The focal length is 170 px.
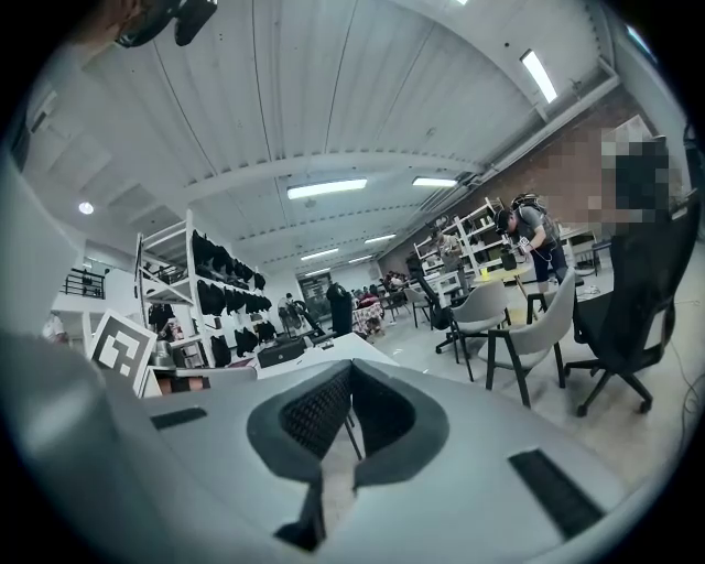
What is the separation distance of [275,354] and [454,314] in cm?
123.7

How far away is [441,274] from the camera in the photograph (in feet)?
8.921

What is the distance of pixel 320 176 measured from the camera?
233.5 centimetres

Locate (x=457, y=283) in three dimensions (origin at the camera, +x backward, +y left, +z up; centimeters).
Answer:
(-256.8, -181.8, -6.7)

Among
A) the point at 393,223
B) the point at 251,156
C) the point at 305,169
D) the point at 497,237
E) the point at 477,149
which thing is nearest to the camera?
the point at 251,156

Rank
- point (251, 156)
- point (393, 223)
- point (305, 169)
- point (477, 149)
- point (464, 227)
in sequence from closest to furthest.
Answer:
point (251, 156)
point (305, 169)
point (477, 149)
point (464, 227)
point (393, 223)

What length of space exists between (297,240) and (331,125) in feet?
10.101

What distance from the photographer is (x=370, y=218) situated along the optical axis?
4.365 meters

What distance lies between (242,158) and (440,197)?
14.298 feet

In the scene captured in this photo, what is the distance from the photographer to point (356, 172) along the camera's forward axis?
8.089 ft

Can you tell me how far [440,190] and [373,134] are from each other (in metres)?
2.701

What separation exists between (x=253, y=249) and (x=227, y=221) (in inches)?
52.86

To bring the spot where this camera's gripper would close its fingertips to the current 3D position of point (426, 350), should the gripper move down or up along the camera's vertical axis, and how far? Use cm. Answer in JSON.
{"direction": "down", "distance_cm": 81.9}

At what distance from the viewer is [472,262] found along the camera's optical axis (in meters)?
3.527

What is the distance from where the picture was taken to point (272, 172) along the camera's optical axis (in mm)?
1776

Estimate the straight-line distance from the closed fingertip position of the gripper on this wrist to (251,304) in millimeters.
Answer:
2176

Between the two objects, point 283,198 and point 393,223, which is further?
point 393,223

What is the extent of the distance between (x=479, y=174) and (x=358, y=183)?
3.148 metres

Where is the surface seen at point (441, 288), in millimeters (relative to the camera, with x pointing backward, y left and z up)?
(-2469, -1432, -133)

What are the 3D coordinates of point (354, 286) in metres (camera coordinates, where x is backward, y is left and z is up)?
(-4.773, -0.076, -0.208)

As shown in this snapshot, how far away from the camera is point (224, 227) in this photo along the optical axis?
8.519ft

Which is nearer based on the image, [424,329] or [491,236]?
[424,329]

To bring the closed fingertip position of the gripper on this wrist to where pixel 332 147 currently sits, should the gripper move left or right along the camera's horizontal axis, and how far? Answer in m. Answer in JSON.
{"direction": "left", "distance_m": 0.247}

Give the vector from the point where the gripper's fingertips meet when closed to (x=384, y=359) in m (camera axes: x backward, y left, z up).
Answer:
(-0.364, -0.108, -0.189)

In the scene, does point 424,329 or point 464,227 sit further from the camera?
point 464,227

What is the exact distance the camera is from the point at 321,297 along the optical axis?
4673 millimetres

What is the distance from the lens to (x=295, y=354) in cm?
76.4
